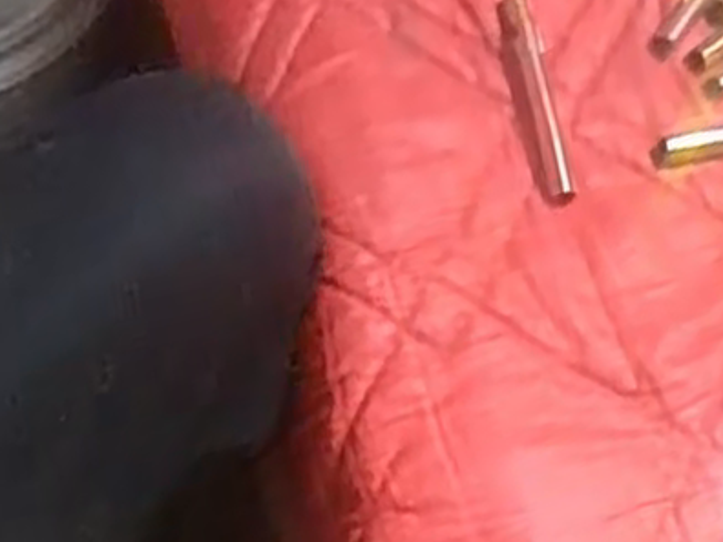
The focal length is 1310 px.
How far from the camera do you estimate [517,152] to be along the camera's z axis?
1.586ft

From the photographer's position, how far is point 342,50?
49.2 centimetres

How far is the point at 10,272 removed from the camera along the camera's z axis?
0.40 m

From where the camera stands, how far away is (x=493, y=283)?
45.5 centimetres

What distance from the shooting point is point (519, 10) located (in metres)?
0.51

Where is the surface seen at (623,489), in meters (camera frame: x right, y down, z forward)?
(0.083, 0.070, 0.425)

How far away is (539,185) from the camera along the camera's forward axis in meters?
0.48

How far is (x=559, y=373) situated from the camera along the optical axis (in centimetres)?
44.2

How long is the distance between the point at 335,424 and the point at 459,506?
4.8 cm

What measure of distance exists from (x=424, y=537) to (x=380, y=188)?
0.402ft

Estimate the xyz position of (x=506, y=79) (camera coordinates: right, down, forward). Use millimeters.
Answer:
(55, -72, 496)

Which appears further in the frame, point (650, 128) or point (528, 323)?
point (650, 128)

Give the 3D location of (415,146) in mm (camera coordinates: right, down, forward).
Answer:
(19, -45, 475)

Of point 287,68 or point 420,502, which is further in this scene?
point 287,68

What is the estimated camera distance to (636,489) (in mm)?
427

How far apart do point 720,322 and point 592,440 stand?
0.225ft

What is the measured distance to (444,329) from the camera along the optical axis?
1.453ft

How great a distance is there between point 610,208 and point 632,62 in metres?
0.07

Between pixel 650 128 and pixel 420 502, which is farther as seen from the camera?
pixel 650 128

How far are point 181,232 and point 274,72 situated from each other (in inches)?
4.18

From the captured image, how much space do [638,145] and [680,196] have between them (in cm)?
2.6
